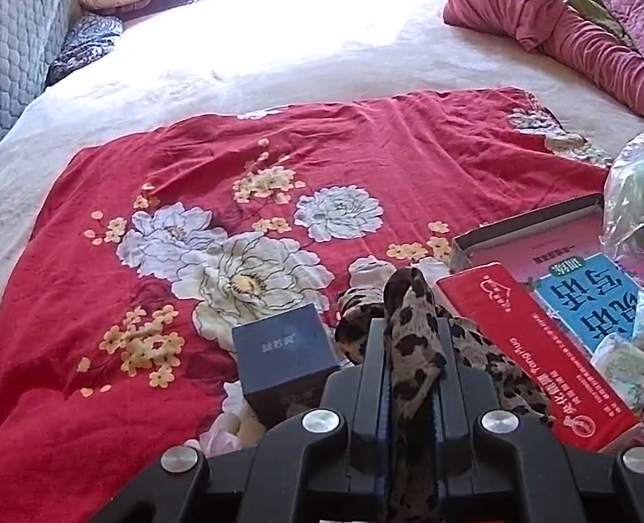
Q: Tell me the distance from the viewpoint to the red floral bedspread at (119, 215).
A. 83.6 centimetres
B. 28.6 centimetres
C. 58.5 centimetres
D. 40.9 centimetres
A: C
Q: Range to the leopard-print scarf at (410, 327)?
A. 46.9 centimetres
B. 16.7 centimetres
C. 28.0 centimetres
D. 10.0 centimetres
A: D
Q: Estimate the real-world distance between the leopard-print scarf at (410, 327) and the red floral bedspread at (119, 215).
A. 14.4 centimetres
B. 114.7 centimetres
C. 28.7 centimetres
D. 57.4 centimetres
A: D
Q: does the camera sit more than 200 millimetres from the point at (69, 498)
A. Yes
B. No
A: A
